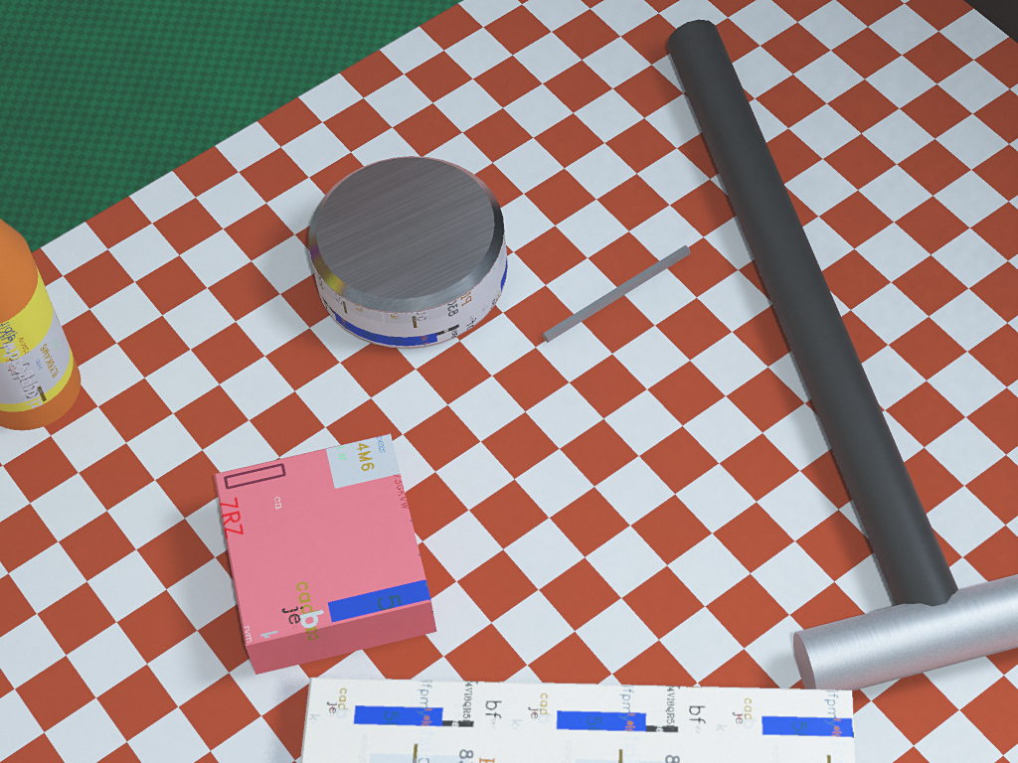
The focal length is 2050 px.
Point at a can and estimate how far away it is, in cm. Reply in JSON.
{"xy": [409, 251], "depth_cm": 87.6}
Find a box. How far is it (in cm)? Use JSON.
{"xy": [323, 554], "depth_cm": 80.5}
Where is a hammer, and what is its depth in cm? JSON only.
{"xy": [845, 414], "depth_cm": 83.2}
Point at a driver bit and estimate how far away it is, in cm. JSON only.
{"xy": [615, 293], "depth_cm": 89.5}
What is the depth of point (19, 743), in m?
0.80
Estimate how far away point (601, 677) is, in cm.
80.0
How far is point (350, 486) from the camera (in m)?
0.82
